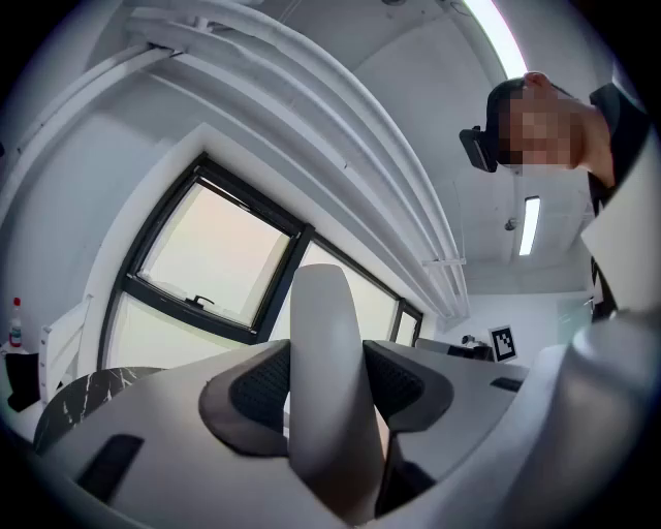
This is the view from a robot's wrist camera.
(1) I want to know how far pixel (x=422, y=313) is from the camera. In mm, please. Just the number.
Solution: 2299
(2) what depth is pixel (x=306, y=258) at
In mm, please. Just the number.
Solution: 1275
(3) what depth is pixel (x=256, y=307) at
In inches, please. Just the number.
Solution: 38.9
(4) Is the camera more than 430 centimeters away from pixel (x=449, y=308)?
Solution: No.
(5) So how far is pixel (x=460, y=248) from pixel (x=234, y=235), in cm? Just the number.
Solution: 321.1
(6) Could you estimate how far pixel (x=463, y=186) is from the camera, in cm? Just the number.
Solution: 143.8
